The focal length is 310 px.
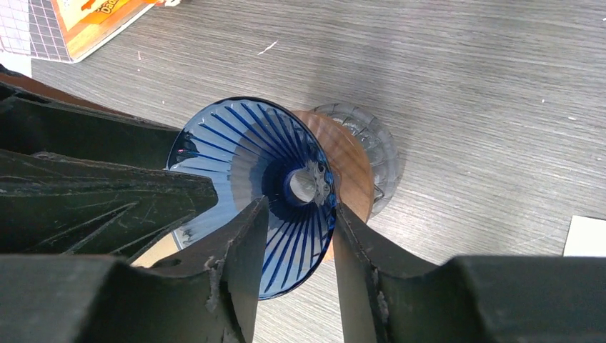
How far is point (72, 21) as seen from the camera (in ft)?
1.121

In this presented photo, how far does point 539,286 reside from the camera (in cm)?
3.3

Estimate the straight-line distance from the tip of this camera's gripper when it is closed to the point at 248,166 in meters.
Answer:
0.056

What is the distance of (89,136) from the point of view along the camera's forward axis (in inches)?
5.37

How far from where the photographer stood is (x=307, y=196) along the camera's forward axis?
21.2cm

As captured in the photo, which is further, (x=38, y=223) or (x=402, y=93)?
(x=402, y=93)

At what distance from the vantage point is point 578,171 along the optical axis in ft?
0.721

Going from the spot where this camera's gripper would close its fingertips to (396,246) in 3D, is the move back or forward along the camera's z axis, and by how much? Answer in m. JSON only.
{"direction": "back", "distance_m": 0.058}

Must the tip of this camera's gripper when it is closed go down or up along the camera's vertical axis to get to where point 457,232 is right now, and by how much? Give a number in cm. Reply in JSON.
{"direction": "down", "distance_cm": 3.5}

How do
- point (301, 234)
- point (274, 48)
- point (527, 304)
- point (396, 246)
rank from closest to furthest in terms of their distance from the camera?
point (527, 304), point (396, 246), point (301, 234), point (274, 48)

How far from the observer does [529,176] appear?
233mm

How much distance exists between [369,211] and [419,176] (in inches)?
4.12

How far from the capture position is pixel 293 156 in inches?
7.54

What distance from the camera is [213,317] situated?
66 mm

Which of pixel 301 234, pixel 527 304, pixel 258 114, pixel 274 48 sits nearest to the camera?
pixel 527 304

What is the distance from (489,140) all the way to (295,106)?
17.2 cm

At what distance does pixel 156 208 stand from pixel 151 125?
45mm

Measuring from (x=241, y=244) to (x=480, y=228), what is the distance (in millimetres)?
232

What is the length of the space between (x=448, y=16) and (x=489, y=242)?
0.184 m

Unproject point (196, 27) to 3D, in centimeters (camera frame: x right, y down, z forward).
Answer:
(-11.9, -16.0, 33.8)

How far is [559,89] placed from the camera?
0.709ft

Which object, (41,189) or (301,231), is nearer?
(41,189)

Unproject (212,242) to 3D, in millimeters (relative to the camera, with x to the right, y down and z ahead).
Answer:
(-27, 21, 92)

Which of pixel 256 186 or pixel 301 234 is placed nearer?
pixel 301 234

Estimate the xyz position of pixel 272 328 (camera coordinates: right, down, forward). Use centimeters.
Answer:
(-3.9, 18.8, 37.2)

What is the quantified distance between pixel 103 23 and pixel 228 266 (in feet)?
1.425

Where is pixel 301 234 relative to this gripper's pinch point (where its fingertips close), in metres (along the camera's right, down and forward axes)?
(0.001, 0.018, 0.024)
